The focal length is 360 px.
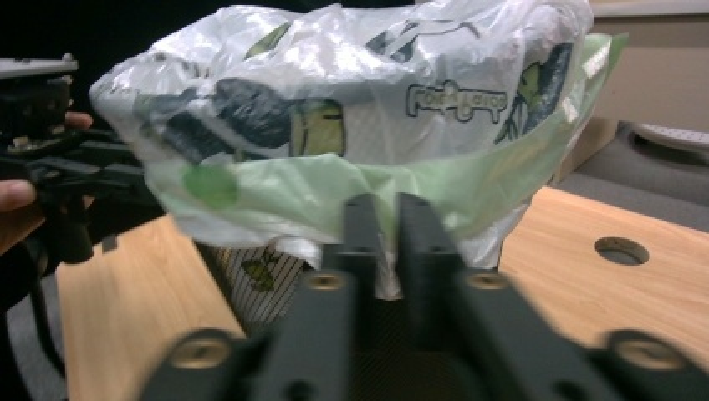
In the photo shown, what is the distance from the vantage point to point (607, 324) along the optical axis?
324 mm

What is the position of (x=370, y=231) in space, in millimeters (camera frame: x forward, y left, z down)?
(87, -4, 8)

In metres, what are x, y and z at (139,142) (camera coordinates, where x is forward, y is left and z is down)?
(0.164, 0.097, -0.026)

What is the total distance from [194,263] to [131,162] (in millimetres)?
253

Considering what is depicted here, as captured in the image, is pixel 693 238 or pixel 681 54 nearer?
pixel 693 238

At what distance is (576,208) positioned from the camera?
0.476m

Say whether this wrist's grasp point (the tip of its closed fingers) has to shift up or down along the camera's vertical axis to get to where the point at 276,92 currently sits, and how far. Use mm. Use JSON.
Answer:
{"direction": "up", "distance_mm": 48}

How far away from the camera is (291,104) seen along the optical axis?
0.134 meters

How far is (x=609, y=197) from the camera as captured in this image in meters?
1.471

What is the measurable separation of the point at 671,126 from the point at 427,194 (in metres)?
1.552

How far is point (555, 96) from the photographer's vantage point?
147 millimetres

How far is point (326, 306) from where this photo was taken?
0.064 metres

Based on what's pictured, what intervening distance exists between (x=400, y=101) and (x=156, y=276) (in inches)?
18.82

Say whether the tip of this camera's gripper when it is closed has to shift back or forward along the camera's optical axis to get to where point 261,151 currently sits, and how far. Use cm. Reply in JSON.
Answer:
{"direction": "forward", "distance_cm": 3.6}

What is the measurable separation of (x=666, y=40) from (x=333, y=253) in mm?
1541

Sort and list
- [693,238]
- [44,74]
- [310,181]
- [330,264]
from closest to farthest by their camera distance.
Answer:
[330,264], [310,181], [44,74], [693,238]

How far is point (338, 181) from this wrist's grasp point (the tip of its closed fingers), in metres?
0.021

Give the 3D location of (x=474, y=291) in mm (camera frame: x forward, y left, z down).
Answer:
(67, -22, 17)

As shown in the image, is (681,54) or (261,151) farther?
(681,54)

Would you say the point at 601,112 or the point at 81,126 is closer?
the point at 81,126

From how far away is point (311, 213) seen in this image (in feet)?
0.405

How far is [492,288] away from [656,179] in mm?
1929

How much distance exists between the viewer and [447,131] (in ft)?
0.450

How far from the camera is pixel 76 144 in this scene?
0.282 meters

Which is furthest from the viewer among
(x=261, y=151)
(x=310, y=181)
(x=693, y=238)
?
(x=693, y=238)

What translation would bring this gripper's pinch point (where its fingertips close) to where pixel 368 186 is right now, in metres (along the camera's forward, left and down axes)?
(0.010, 0.004, -0.011)

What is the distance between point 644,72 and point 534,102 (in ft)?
4.810
